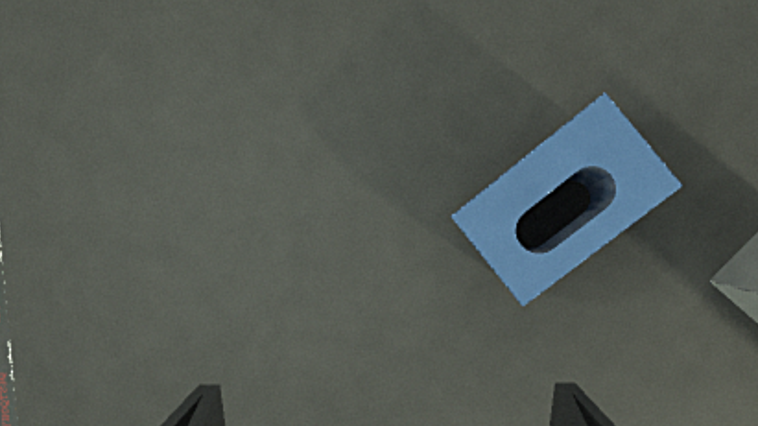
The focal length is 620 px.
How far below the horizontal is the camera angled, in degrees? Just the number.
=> 78
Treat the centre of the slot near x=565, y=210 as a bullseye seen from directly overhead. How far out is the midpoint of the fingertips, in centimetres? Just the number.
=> 5
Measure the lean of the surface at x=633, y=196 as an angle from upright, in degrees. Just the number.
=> 90
